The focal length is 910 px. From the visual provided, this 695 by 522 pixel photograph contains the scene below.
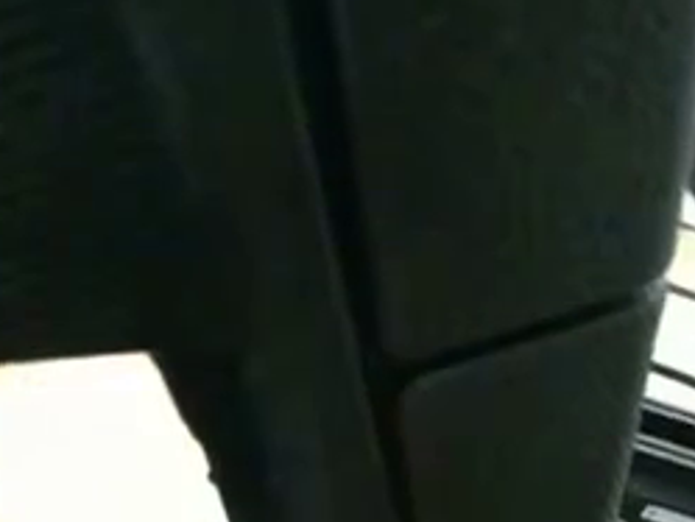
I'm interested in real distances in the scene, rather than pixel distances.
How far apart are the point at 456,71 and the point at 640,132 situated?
1.2 centimetres

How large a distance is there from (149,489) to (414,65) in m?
0.474

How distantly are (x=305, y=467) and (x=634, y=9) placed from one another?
3.2cm

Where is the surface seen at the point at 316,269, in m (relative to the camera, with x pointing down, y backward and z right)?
(0.001, -0.049, -0.002)

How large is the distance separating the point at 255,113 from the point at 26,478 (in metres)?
0.463

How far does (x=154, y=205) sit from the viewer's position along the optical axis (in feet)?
0.150

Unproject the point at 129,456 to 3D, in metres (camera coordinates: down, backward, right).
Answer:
(0.111, -0.502, -0.123)

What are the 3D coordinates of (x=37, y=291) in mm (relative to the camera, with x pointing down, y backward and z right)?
(2, -46, -16)

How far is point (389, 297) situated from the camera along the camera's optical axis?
52 millimetres

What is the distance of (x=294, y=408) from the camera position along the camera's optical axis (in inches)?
2.09

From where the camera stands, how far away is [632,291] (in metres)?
0.057

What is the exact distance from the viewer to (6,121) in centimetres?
4.3

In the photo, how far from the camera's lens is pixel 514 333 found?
56mm

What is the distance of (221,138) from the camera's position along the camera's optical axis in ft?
0.148

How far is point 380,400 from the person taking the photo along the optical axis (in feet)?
0.182

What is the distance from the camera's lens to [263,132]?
0.045m

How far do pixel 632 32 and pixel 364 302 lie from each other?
2.1 centimetres
